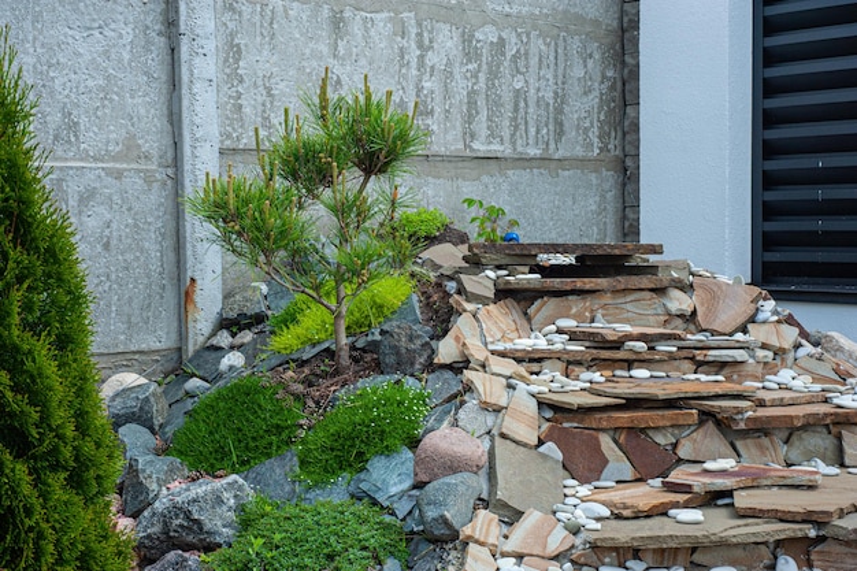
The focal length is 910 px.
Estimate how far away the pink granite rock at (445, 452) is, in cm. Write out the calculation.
Opposite edges: (414, 455), (487, 455)
Real span ≈ 29.2 cm
Span in the image = 487 − 414 = 73 px
Depth = focal length × real span ÷ span in the image = 910 × 29.2 ÷ 73 = 364.0 cm
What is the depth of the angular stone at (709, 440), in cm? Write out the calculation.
Opposite edges: (674, 451), (735, 452)
Real span ≈ 26.3 cm
Span in the image = √((735 − 674)² + (452 − 451)²) = 61 px
Depth = focal length × real span ÷ span in the image = 910 × 26.3 ÷ 61 = 392.3 cm
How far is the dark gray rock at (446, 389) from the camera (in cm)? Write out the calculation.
Opposite edges: (430, 395), (462, 380)
Real span ≈ 16.0 cm
Span in the image = √((462 − 430)² + (395 − 380)²) = 35 px
Depth = focal length × real span ÷ span in the image = 910 × 16.0 ÷ 35 = 416.0 cm
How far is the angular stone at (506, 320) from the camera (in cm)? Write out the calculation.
Opposite edges: (481, 329), (524, 315)
Real span ≈ 22.3 cm
Span in the image = √((524 − 481)² + (329 − 315)²) = 45 px
Depth = focal length × real span ÷ span in the image = 910 × 22.3 ÷ 45 = 451.0 cm
